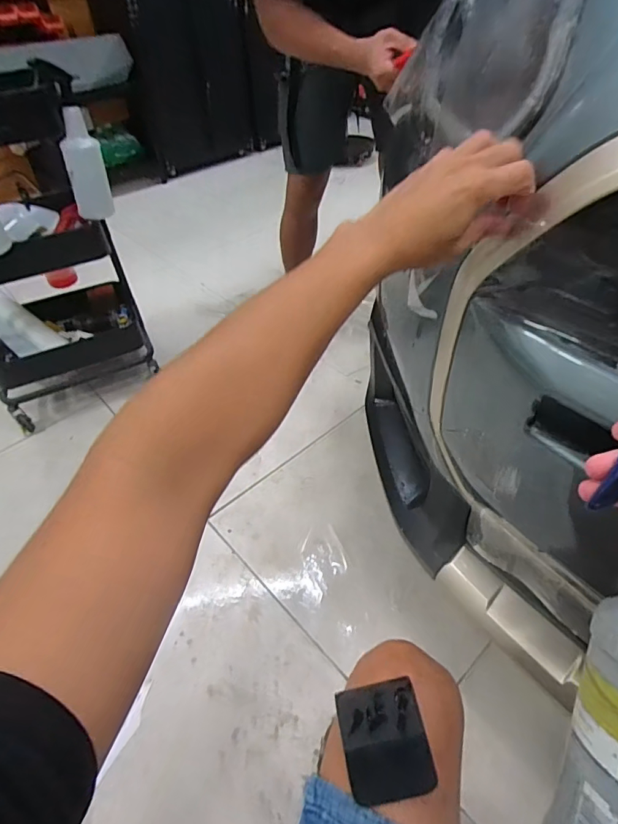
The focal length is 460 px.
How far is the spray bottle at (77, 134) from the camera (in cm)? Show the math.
Opposite edges: (49, 63), (100, 220)
Physical span ~ 37.9 cm
Apparent span = sqrt((100 - 49)**2 + (220 - 63)**2) = 165 px
Distance from the camera = focal length * physical span / apparent span = 460 * 37.9 / 165 = 105.7 cm
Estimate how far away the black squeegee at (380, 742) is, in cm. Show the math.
Opposite edges: (371, 684), (397, 803)
Physical span ~ 9.5 cm
Apparent span = sqrt((397 - 371)**2 + (803 - 684)**2) = 122 px
Distance from the camera = focal length * physical span / apparent span = 460 * 9.5 / 122 = 35.8 cm
